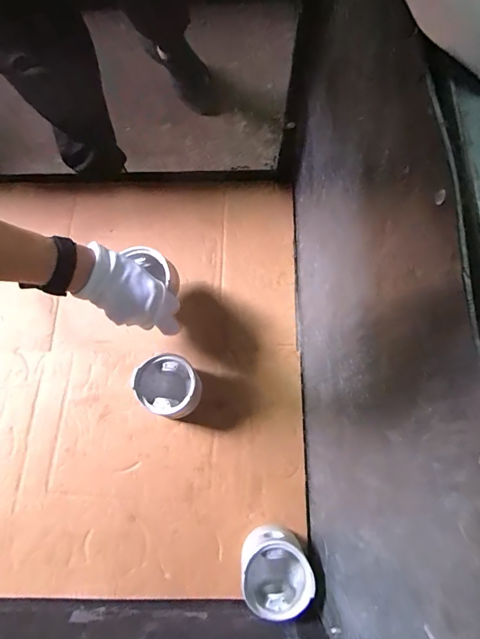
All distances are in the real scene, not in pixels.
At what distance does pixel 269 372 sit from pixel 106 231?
0.39 m

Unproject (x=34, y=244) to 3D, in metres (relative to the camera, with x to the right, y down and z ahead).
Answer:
(-0.214, -0.078, 0.406)

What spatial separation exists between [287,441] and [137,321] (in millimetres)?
284

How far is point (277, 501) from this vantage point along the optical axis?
57.2 cm

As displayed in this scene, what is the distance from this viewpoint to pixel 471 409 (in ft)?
0.57

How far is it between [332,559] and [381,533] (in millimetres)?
167

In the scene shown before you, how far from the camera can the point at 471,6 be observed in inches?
7.11

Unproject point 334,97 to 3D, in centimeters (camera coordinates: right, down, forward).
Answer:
(10.0, -23.7, 41.6)

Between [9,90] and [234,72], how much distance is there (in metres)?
0.82

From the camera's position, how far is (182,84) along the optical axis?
0.99 m

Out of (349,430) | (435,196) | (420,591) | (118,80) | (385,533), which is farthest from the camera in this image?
(118,80)

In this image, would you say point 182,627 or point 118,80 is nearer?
point 182,627

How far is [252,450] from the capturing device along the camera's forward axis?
0.59m

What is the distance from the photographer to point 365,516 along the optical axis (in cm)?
35.2

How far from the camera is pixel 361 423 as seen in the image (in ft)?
1.24

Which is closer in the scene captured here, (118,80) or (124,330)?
(124,330)

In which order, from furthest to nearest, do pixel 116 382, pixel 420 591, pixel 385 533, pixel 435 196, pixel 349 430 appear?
1. pixel 116 382
2. pixel 349 430
3. pixel 385 533
4. pixel 420 591
5. pixel 435 196

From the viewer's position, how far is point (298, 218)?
67.4 centimetres

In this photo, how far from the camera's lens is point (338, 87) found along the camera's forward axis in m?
0.40

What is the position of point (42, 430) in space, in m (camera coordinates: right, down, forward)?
(-0.303, 0.170, 0.598)

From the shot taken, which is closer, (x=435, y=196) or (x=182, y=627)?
(x=435, y=196)

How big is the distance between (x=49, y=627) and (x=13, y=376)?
0.35m

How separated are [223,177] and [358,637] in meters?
0.69
